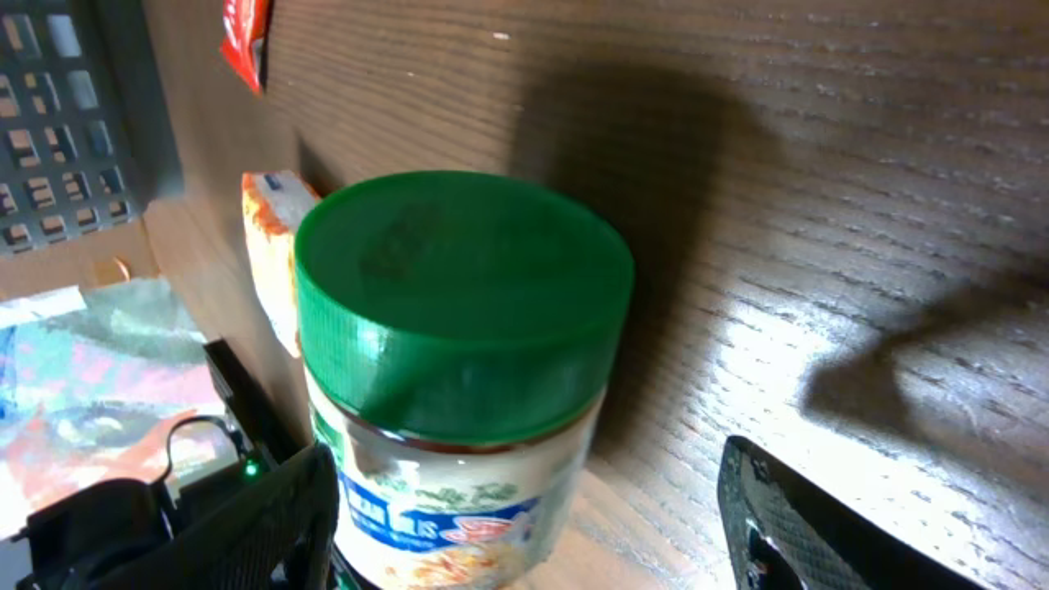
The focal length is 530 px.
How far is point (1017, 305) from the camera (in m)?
0.072
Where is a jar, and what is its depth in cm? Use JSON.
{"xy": [489, 376], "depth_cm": 8.6}
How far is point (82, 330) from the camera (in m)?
0.817
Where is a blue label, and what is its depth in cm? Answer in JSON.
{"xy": [417, 531], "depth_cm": 10.5}
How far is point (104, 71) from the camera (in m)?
0.393
